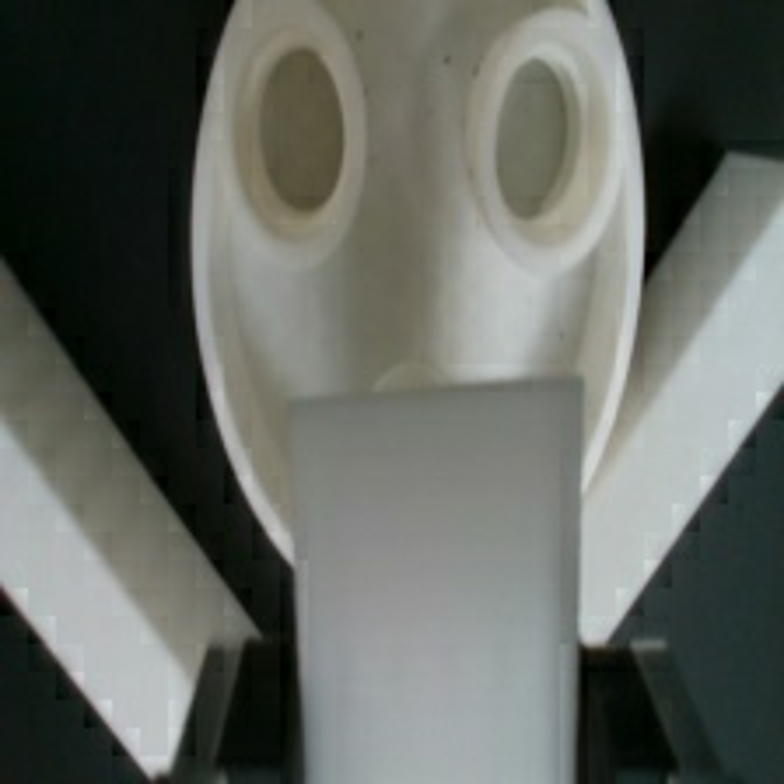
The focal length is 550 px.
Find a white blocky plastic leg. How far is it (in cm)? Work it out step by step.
Location: (435, 533)
Endpoints: (299, 582), (575, 582)
Apparent size = 575 - 299 = 276 px
Actual size ≈ 3.9 cm
Depth = focal length · actual size / apparent size = 550 · 3.9 / 276 = 7.8 cm
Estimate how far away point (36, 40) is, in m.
0.142
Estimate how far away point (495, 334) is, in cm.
15.0
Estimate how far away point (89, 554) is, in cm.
13.4
